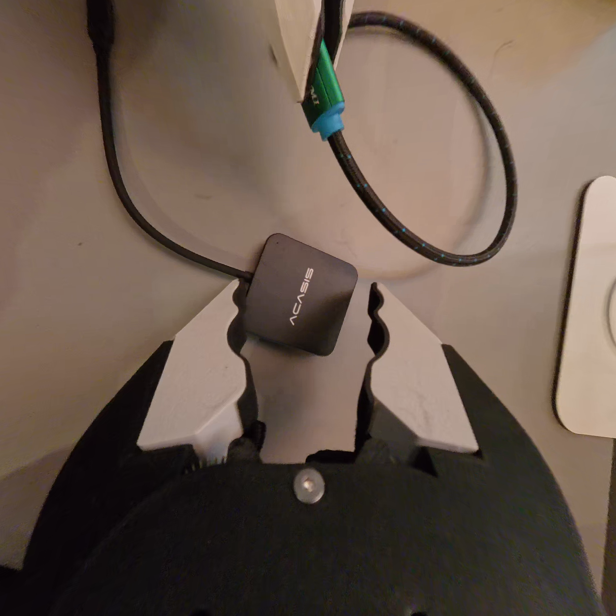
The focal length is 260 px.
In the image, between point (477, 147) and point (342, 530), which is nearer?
point (342, 530)

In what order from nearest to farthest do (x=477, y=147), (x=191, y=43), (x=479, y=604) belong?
(x=479, y=604)
(x=191, y=43)
(x=477, y=147)

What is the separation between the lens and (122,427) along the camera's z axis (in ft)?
0.207

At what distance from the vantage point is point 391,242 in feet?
0.600

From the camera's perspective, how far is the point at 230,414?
0.067 metres

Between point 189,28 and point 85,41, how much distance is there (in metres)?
0.055

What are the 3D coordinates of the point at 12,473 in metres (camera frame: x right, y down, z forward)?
(-0.148, 0.082, 0.129)

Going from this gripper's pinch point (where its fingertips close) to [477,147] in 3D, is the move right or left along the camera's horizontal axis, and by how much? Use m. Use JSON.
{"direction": "right", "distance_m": 0.132}

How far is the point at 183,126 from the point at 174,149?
0.015 m

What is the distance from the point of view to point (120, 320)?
0.465 feet

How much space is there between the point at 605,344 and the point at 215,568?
0.336 metres

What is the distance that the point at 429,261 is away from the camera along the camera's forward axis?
7.50 inches

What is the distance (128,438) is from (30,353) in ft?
0.399

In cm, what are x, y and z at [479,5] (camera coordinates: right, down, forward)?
(13.4, -23.6, 20.1)

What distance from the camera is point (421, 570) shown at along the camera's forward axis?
4.0cm

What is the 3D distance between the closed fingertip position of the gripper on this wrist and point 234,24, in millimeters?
163

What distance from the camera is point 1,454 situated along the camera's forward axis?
0.128 metres

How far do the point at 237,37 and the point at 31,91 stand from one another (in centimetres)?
11.5

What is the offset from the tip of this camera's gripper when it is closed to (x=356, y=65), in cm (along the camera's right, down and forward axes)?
(3.3, -15.1, 2.4)

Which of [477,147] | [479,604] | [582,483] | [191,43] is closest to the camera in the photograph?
[479,604]

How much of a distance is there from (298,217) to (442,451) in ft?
0.479

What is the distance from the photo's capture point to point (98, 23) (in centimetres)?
13.5

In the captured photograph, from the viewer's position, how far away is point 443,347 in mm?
89

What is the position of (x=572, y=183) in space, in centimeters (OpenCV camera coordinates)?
(23.1, -10.9, 22.6)

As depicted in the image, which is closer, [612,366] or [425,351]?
[425,351]

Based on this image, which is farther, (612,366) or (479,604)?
(612,366)

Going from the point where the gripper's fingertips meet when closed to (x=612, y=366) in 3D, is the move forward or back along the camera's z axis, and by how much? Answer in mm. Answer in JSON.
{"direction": "forward", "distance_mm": 78}
